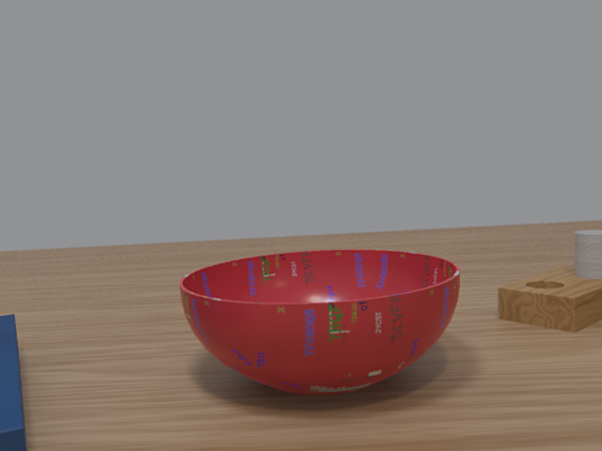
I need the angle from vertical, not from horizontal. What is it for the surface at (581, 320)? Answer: 0°.
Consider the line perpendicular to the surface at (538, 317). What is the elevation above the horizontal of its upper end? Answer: 0°.
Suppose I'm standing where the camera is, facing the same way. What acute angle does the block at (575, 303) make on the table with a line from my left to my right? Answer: 41°.
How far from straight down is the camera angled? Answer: 84°.
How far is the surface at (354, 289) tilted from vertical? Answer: 29°.
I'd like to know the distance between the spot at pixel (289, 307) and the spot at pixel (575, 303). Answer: 22 centimeters.
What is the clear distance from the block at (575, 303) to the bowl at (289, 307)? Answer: 8 centimeters.
